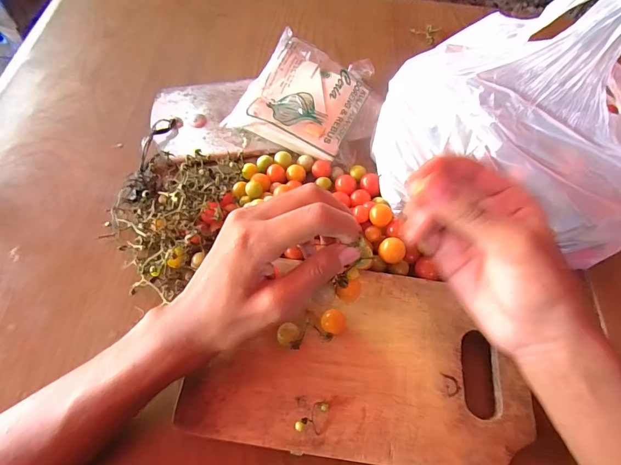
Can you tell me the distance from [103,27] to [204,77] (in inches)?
5.87

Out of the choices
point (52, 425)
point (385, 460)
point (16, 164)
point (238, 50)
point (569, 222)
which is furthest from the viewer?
point (238, 50)

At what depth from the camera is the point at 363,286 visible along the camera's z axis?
0.969 feet

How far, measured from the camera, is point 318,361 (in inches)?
10.44

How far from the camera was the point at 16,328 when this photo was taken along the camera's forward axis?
27.8 cm

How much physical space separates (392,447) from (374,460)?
0.047ft

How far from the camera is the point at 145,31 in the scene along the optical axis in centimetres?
44.4

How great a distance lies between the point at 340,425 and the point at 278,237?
0.144 m

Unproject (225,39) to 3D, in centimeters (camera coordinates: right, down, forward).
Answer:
(-10.5, -24.0, 45.0)

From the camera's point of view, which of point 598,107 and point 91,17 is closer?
point 598,107

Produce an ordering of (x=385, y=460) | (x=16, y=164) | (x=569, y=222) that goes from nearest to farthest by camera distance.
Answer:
(x=385, y=460), (x=569, y=222), (x=16, y=164)

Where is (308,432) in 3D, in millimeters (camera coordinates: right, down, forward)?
(-2, 134, 243)

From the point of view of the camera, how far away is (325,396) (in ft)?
0.835

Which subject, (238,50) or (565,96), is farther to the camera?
(238,50)

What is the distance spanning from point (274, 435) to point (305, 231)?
145 millimetres

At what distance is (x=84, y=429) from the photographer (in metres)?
0.207

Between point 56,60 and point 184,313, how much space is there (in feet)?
1.276

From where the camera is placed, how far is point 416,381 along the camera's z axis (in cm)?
26.3

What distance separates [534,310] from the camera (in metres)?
0.197

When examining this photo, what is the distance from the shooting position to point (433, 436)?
0.245m

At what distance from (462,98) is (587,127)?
0.286 ft

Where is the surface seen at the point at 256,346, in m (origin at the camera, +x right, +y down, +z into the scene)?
(-0.040, 0.084, 0.267)

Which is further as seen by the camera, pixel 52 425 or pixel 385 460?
pixel 385 460
